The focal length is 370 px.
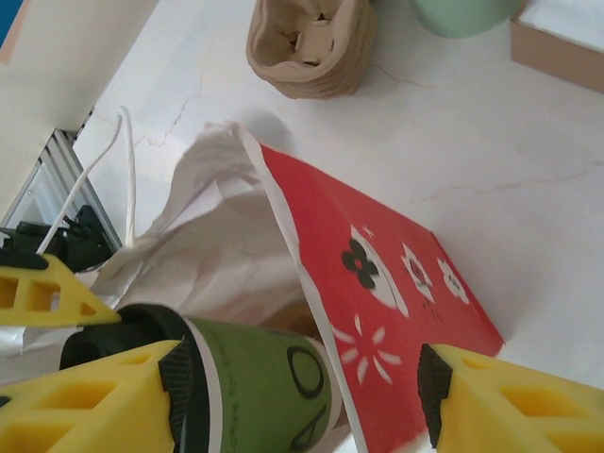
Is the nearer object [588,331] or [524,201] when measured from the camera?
[588,331]

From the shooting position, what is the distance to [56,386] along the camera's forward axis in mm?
67

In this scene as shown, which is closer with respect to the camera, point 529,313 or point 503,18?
point 529,313

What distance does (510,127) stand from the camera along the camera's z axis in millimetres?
311

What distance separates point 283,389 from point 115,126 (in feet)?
1.935

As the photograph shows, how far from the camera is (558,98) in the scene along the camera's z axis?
0.970ft

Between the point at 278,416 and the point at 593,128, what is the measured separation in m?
0.308

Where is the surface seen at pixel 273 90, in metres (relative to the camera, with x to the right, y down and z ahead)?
(-0.033, -0.165, 0.448)

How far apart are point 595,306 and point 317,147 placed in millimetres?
280

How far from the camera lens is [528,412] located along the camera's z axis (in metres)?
0.071

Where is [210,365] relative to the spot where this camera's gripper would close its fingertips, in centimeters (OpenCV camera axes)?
(-3.3, 1.6, 3.7)

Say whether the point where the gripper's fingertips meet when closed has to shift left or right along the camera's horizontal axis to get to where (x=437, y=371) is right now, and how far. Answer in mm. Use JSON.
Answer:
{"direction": "right", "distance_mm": 29}

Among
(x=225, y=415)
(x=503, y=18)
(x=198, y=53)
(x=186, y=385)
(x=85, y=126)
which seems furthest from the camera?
(x=85, y=126)

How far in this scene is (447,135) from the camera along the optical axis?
0.337m

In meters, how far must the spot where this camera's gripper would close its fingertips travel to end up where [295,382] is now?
0.078

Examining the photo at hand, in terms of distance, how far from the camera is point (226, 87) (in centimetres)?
49.0

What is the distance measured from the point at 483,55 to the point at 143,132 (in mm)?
472

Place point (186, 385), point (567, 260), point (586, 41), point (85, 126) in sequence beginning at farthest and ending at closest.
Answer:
1. point (85, 126)
2. point (567, 260)
3. point (586, 41)
4. point (186, 385)

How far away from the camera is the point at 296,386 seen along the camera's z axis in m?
0.163

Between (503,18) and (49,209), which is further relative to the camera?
(49,209)

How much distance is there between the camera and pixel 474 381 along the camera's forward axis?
0.228ft

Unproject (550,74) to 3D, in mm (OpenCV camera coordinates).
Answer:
(203, -124, 298)

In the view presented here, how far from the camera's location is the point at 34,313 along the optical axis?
12.9 centimetres

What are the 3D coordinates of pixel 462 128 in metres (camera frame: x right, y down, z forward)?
(0.146, -0.088, 0.331)

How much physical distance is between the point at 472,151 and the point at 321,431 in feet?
0.857

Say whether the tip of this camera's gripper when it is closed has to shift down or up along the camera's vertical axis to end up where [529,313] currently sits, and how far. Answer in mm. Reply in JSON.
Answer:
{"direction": "down", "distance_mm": 35}

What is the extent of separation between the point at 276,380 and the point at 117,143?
1.870 ft
